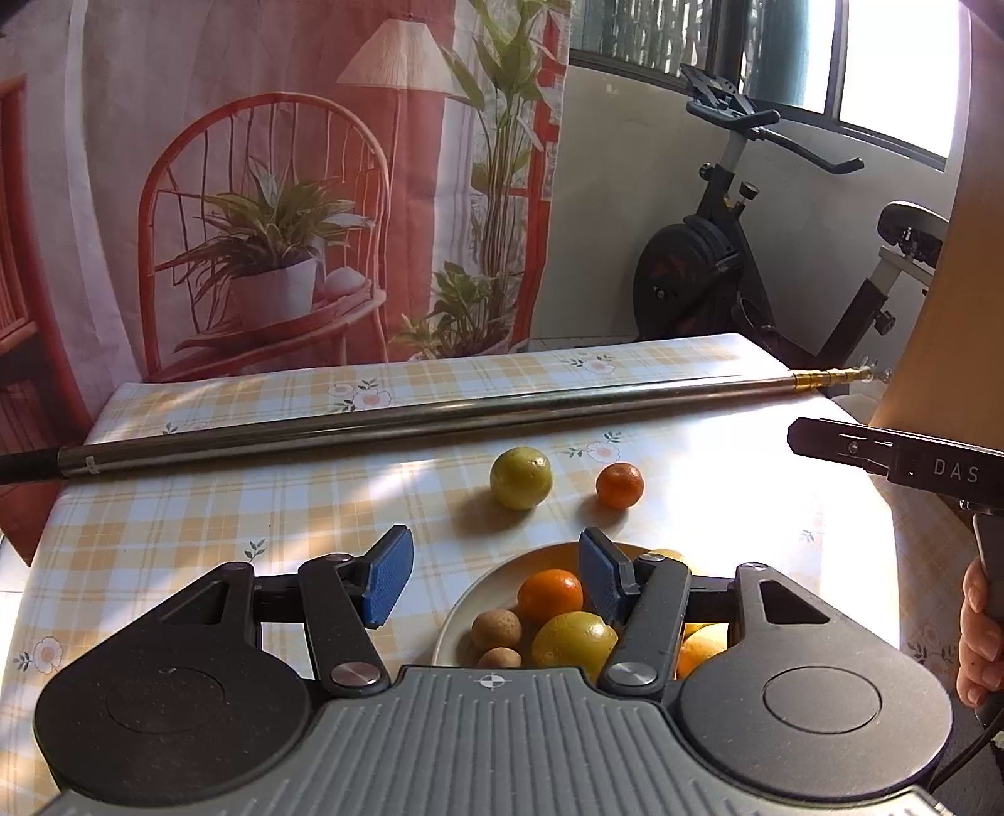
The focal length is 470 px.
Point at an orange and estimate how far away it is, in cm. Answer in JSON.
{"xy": [619, 483], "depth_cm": 34.8}
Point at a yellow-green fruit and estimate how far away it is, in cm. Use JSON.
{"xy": [521, 474], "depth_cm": 33.4}
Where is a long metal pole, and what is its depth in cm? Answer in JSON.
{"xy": [545, 406], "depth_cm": 43.0}
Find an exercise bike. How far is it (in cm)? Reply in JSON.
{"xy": [698, 282], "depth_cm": 120.6}
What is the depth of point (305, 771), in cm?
4.0
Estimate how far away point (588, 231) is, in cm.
144.4
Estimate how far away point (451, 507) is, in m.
0.349
